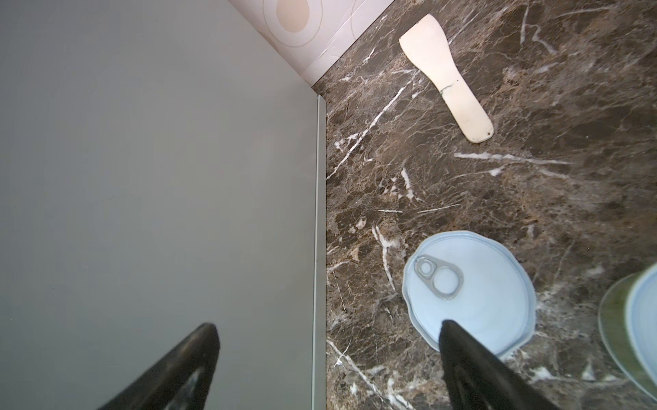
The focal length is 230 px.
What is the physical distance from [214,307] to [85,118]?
15.2 cm

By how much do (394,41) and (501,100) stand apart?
201 millimetres

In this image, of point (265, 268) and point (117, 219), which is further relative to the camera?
point (265, 268)

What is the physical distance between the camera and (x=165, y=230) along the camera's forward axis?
17.3cm

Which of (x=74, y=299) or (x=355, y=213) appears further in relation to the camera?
(x=355, y=213)

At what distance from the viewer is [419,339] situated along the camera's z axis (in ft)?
0.686

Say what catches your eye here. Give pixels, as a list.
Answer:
- green-sided tin [632,327]

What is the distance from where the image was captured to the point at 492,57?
0.811ft

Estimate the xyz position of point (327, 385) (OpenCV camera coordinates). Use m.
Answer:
(-0.001, 0.186, 0.249)

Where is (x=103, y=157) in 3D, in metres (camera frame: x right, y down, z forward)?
(-0.151, -0.029, 0.155)

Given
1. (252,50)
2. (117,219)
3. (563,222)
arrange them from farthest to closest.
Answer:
(252,50), (563,222), (117,219)

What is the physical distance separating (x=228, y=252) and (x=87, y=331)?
0.310 feet

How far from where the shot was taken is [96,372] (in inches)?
5.04

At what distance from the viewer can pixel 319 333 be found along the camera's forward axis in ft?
0.863

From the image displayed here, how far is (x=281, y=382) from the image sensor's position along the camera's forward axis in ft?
0.704

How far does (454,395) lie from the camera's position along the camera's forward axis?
0.083m

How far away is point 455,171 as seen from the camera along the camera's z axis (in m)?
0.235

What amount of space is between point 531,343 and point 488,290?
0.069 metres
